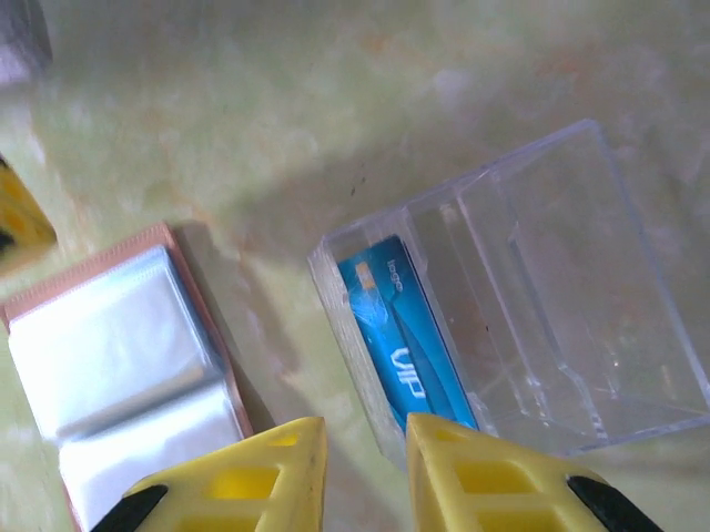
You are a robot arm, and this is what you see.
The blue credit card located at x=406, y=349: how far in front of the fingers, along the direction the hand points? 0.073 m
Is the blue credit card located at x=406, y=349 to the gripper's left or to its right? Right
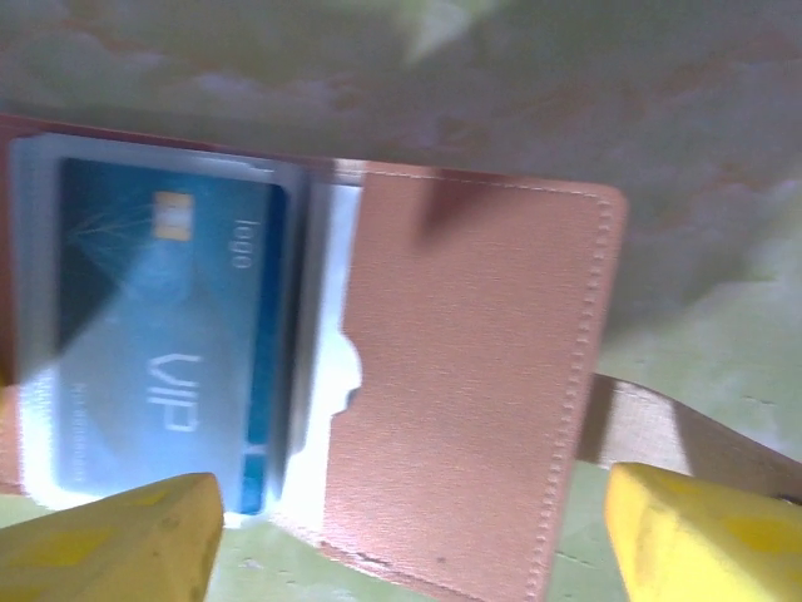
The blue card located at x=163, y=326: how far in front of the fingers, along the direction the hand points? 0.037 m
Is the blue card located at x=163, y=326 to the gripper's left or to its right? Left
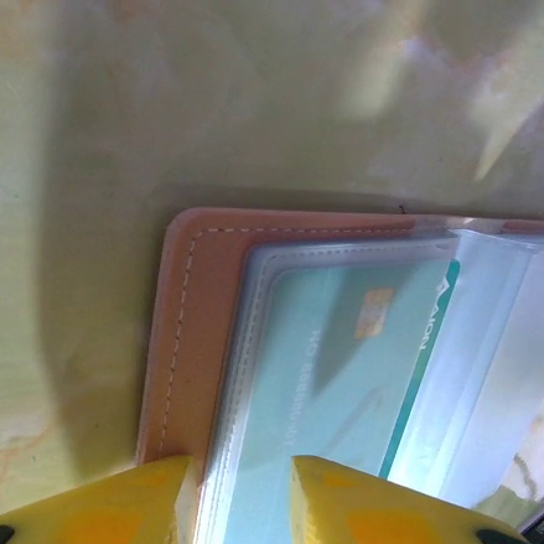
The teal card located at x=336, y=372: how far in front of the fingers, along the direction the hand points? 0.011 m
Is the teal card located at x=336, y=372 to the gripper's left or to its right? Right
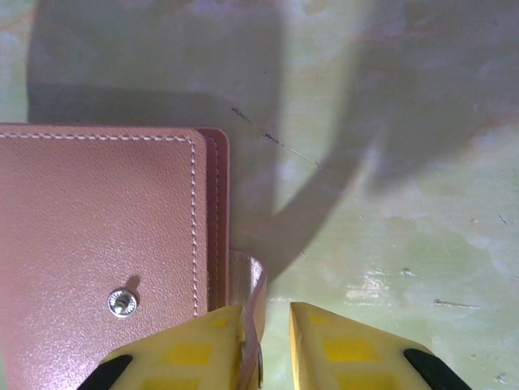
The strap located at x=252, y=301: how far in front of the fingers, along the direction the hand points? 0.010 m
